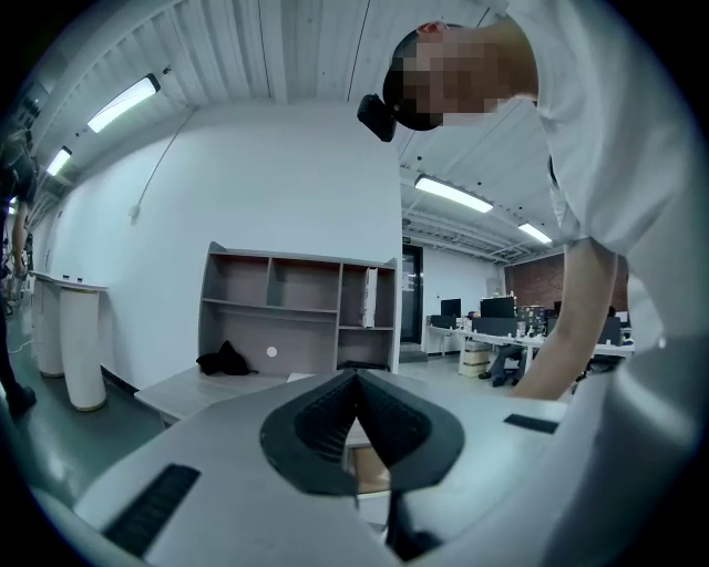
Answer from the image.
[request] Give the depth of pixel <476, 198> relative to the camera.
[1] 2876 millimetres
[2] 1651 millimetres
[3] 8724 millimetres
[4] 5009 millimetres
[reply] 2
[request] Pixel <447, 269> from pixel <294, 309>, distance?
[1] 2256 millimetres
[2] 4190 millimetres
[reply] 2
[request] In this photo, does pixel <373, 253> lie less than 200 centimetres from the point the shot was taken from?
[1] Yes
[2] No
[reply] 1
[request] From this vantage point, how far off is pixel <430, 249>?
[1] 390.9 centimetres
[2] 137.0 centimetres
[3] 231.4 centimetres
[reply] 1
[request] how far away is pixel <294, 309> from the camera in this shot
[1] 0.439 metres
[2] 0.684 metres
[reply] 2
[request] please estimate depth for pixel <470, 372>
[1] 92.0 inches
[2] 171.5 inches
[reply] 1
